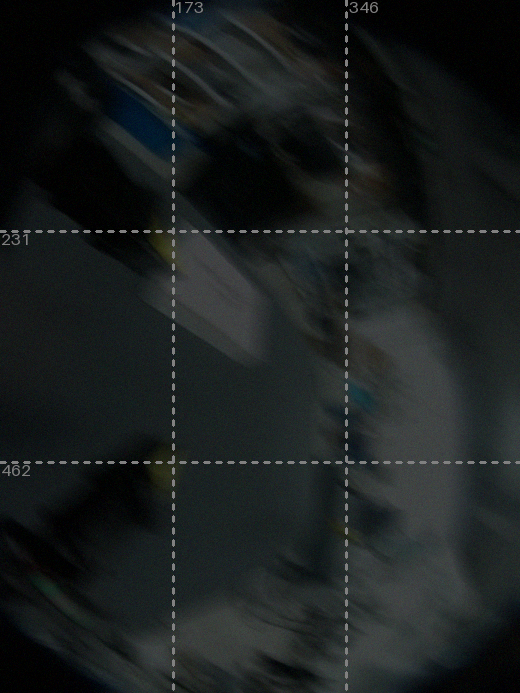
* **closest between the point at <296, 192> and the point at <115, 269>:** the point at <115, 269>
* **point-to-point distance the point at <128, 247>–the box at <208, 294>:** 9.8 in
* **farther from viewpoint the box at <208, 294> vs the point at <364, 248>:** the point at <364, 248>
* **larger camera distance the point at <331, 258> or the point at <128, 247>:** the point at <331, 258>
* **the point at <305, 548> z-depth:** 34.2 in
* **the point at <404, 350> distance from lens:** 158.3 in
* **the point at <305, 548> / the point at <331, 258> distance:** 115.9 in
